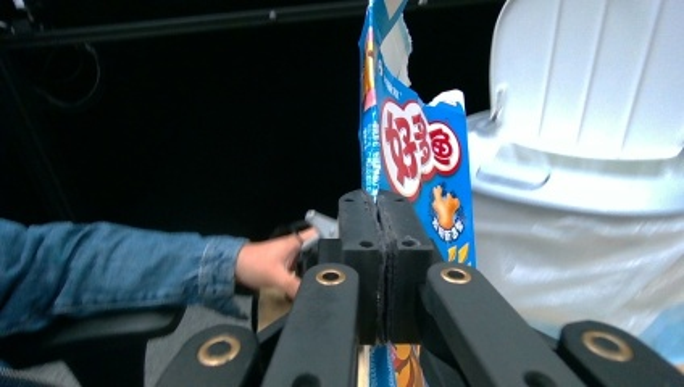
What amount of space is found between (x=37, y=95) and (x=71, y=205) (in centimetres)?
40.2

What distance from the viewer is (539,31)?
0.309 metres

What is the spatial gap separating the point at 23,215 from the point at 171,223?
494mm

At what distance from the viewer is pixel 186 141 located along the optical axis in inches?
52.89

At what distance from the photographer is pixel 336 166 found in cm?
144.5

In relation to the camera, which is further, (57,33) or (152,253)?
(57,33)

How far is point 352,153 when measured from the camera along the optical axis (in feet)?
4.684

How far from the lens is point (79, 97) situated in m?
1.237

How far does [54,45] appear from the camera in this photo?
1106 mm

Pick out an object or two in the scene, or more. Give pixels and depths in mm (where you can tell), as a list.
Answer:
- bin [581,162]: 311 mm
- box [415,173]

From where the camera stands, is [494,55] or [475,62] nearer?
[494,55]

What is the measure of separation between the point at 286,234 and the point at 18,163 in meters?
1.292

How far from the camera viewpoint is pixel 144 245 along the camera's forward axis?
44.4 cm

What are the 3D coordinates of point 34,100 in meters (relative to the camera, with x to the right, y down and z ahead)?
(-1.035, -0.318, 1.176)

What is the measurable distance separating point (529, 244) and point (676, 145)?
0.558ft

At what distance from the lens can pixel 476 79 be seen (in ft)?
4.586

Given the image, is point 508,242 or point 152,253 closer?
point 508,242

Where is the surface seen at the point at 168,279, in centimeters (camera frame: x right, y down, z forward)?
(-21.2, 10.5, 43.0)
